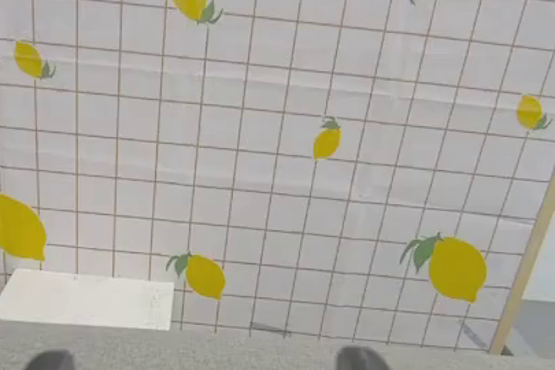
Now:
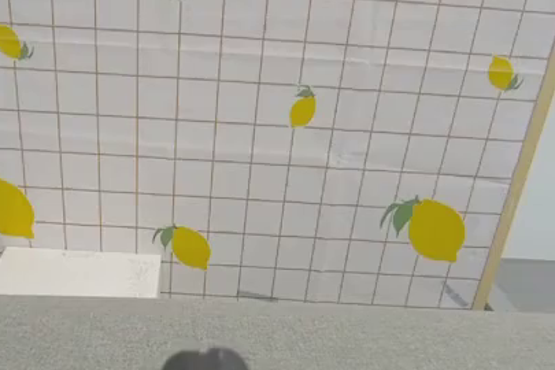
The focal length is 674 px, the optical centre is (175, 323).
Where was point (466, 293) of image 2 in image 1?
[485, 334]
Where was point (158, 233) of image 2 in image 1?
[172, 261]
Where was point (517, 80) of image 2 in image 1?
[545, 120]
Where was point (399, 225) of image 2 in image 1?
[419, 262]
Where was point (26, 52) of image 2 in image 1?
[48, 72]
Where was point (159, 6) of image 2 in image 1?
[186, 30]
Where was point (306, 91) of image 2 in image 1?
[331, 122]
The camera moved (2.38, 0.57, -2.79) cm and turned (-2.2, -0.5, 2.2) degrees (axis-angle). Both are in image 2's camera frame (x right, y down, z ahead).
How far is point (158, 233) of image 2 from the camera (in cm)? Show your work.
In image 1: (172, 261)
Lens distortion: small
Without the rotation = (172, 261) rotated by (2.2, 0.5, -2.2) degrees = (175, 235)
Shift in x = 175 - 158 = 17 px
Pixels from centre = 175 - 175 = 0 px
Depth = (focal length * move right - pixels from centre * move ahead) / shift = (674 * 2.38 - 0 * (-2.79)) / 17 = (1604.12 - 0) / 17 = 1604.12 / 17 = 94.4 cm
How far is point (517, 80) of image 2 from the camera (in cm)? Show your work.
In image 1: (545, 120)
Lens distortion: small
Without the rotation = (545, 120) rotated by (2.2, 0.5, -2.2) degrees = (549, 76)
Shift in x = 549 - 517 = 32 px
Pixels from centre = 549 - 175 = 374 px
Depth = (focal length * move right - pixels from centre * move ahead) / shift = (674 * 2.38 - 374 * (-2.79)) / 32 = (1604.12 - (-1043.46)) / 32 = 2647.58 / 32 = 82.7 cm
